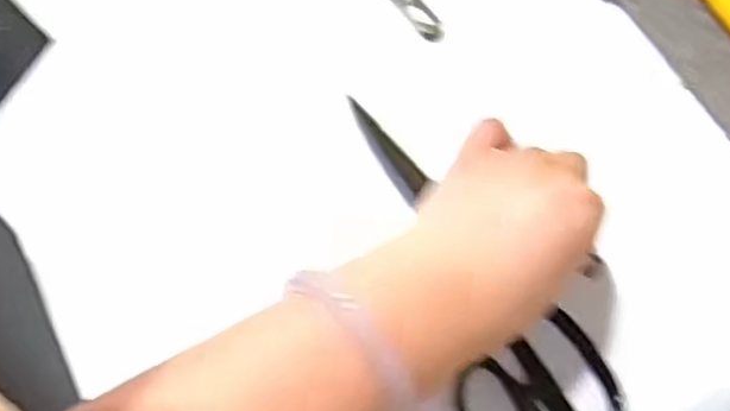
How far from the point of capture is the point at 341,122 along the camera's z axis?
0.531 meters

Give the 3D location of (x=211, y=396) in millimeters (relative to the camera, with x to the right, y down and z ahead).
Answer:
(-56, 70, 303)

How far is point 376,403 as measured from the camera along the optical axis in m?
0.322

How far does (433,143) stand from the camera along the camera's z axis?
0.521m

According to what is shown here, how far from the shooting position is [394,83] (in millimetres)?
545

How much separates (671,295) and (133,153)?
1.054ft

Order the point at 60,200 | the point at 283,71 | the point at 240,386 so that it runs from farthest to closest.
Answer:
the point at 283,71, the point at 60,200, the point at 240,386

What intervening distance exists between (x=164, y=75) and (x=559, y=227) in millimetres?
266

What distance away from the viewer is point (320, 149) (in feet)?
1.718

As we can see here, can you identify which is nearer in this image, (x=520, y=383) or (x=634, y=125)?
(x=520, y=383)

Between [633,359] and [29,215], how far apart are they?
0.345 metres

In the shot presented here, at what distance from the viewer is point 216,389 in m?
0.305

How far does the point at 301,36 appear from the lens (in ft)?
1.828

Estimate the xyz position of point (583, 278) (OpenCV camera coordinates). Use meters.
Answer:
(0.120, 0.040, 0.462)

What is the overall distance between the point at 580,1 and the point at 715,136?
0.139 metres

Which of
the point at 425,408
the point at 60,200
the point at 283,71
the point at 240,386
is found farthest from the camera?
the point at 283,71

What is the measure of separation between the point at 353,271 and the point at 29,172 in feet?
0.744

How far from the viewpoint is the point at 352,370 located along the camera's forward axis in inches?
12.70

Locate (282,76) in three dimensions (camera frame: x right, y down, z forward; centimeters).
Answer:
(-5.4, -8.4, 53.7)

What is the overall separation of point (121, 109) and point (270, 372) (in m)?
0.245

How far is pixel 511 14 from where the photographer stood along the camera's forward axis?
23.01 inches

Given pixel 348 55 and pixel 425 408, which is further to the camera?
pixel 348 55

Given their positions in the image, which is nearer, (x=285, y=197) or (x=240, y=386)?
(x=240, y=386)
